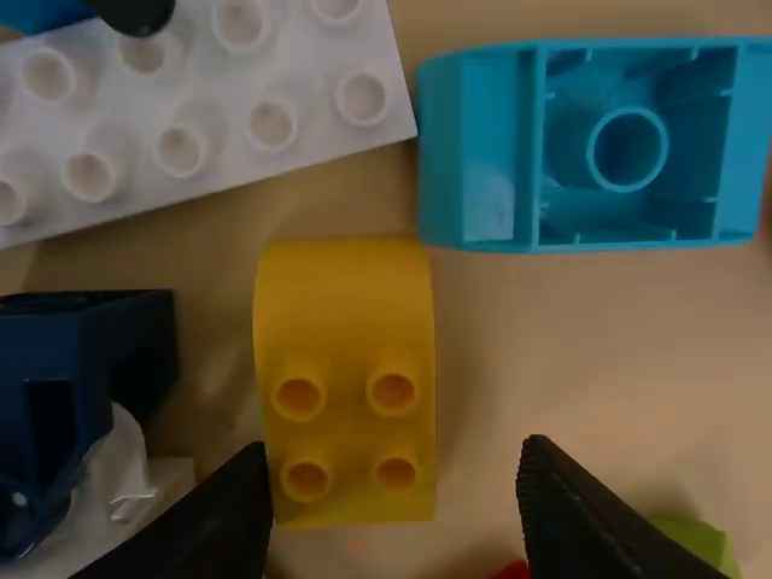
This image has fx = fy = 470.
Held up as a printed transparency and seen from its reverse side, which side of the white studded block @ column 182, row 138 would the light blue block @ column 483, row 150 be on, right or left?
Left.
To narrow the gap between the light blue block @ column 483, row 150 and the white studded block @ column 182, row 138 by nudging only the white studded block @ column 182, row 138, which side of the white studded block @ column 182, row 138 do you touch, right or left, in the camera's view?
Left.
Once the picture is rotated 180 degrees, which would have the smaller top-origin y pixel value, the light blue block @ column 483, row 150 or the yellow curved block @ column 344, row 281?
The yellow curved block.
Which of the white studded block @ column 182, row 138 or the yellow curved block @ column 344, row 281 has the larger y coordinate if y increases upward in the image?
The white studded block.
